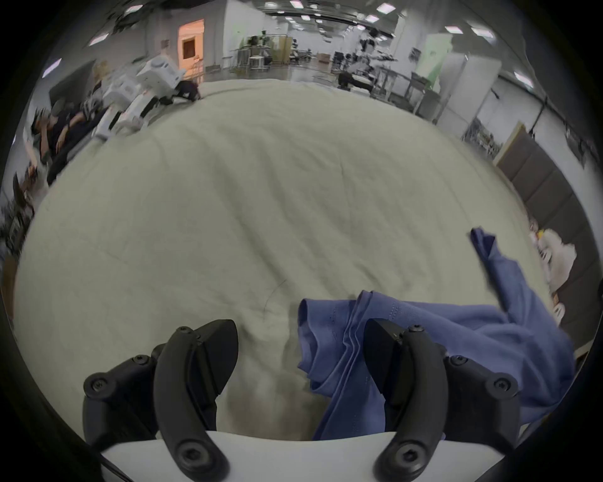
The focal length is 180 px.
(1) Checking: how far is the surface at x=155, y=245 from the surface at x=187, y=168? Roughly is fine. Spell it out.
Solution: Ten centimetres
(2) Is the camera closer to the surface at x=332, y=304 than to the surface at x=325, y=233?
Solution: Yes
(3) Next: depth of the surface at x=306, y=128 minus depth of the surface at x=187, y=168. Roughly is fine. Spell it out.
Solution: Eight centimetres
(4) closer one? the surface at x=433, y=286 / the surface at x=420, y=243
Solution: The surface at x=433, y=286
(5) Estimate the distance between the camera and the surface at x=155, y=245. Roughly is fine. Spell it out.
Solution: Eleven centimetres
(6) Please compute the straight-line distance between the surface at x=306, y=128 and the surface at x=332, y=304. Roughly is fine. Spell it out.
Solution: Twenty-five centimetres
